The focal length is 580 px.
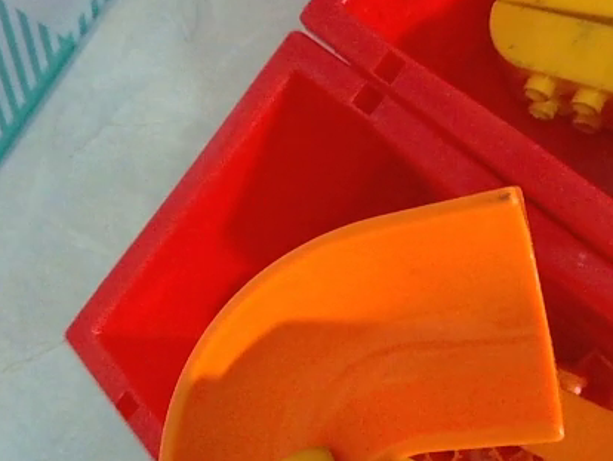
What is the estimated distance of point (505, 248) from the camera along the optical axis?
2.98 inches

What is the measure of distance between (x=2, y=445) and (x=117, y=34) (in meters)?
0.222

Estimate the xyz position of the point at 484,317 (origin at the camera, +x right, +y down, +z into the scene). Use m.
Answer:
(0.024, 0.012, 0.077)

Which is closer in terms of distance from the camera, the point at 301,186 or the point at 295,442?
the point at 295,442

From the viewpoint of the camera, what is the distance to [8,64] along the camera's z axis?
1.105 feet

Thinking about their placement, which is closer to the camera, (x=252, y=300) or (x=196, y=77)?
(x=252, y=300)

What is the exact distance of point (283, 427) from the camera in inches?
3.48

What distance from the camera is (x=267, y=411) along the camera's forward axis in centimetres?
9.0

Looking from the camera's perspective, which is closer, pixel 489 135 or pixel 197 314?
pixel 489 135

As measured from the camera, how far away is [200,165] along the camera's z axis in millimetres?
179

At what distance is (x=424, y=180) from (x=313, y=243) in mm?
77

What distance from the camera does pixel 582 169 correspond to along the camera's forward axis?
0.196 meters

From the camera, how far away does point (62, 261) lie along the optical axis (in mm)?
308

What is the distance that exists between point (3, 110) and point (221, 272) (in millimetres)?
224

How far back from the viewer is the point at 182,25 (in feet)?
0.991

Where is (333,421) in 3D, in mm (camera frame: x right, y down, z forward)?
(4, 28, 84)

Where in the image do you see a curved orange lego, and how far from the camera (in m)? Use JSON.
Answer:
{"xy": [373, 328], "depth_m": 0.083}

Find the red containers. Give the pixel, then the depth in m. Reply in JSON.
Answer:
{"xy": [144, 325], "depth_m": 0.190}

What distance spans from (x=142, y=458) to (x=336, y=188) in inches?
6.19
